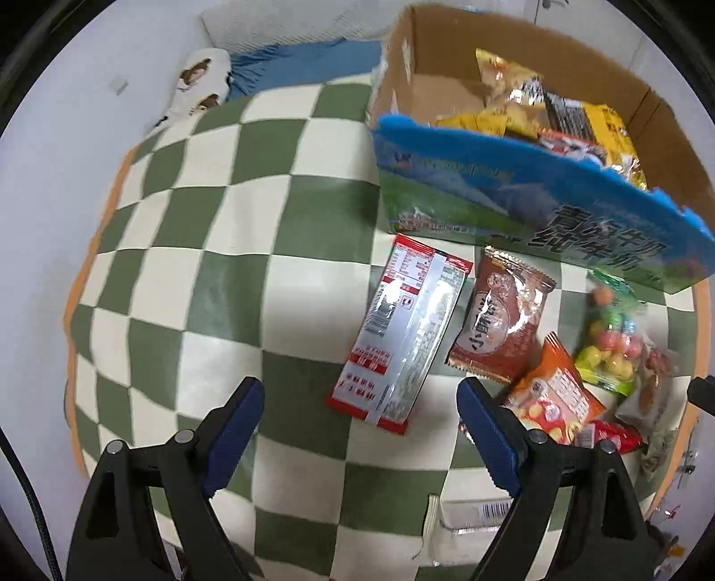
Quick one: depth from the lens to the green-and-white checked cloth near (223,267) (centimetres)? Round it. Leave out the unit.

19

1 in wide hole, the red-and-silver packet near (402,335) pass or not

no

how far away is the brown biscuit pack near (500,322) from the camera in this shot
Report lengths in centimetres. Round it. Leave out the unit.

16

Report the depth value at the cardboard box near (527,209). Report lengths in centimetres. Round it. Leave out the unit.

11

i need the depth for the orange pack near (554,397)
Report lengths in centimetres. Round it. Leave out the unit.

14

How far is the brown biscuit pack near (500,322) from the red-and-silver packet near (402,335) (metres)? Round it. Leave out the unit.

0.07

